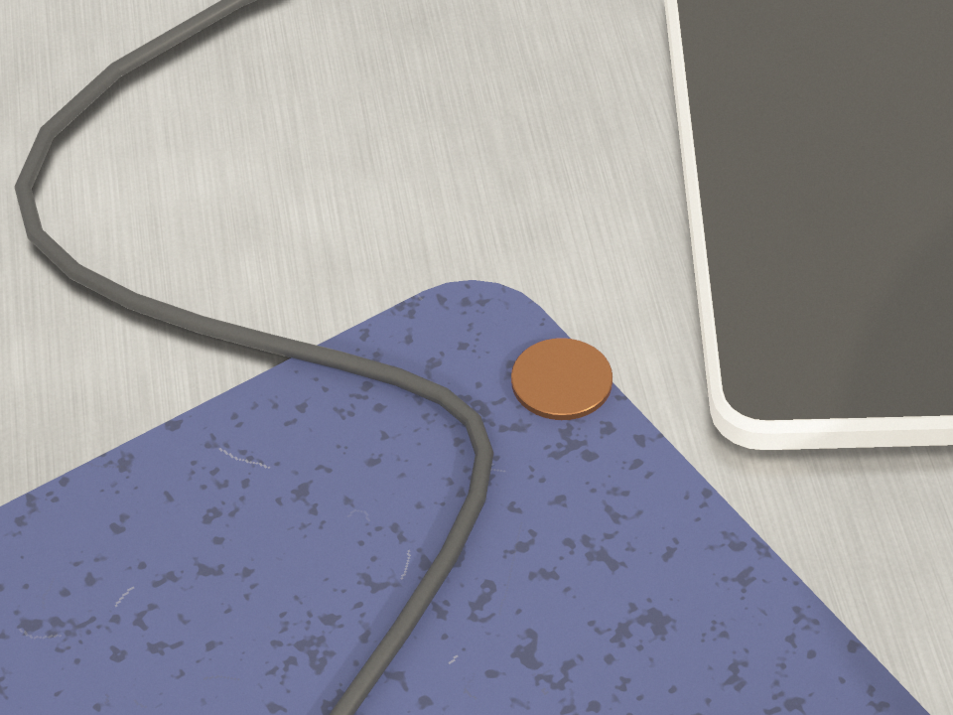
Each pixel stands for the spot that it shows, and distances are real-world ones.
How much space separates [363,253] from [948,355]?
0.122 m

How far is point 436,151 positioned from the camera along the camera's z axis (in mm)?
513

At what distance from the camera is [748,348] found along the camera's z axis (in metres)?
0.463

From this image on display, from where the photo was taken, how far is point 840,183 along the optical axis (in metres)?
0.492

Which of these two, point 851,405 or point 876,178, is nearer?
point 851,405

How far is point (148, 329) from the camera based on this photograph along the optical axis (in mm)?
480

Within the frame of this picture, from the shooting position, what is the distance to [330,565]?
440 mm

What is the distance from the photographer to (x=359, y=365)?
46.8 cm

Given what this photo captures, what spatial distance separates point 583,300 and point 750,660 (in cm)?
9.3

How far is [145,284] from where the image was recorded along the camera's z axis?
0.488m

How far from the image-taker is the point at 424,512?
44.8 cm

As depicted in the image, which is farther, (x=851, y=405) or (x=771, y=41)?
(x=771, y=41)

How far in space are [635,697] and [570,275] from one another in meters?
0.103

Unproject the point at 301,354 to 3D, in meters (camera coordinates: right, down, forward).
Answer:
(-0.035, -0.001, 0.471)

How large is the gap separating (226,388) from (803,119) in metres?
0.137

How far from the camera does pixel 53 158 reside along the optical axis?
51.3cm

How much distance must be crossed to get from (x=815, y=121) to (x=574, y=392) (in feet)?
0.289

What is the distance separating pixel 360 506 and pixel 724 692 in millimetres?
78

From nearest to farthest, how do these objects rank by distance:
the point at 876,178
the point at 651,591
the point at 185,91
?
the point at 651,591
the point at 876,178
the point at 185,91

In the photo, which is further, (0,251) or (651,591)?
(0,251)

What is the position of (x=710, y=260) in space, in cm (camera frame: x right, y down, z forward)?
(4.7, -2.0, 47.9)

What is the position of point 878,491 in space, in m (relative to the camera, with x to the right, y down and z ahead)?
(0.076, 0.025, 0.450)

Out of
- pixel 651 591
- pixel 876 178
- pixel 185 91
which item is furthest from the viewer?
pixel 185 91
